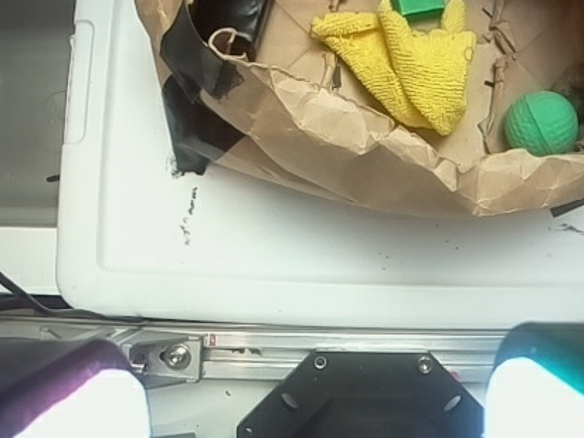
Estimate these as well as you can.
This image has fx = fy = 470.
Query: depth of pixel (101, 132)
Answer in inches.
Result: 11.8 in
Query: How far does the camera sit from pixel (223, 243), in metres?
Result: 0.292 m
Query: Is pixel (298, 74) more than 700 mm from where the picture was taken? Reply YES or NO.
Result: NO
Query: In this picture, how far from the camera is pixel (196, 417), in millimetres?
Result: 288 mm
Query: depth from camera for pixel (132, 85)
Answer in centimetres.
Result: 30.1 cm
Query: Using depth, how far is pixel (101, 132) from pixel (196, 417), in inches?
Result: 7.4 in
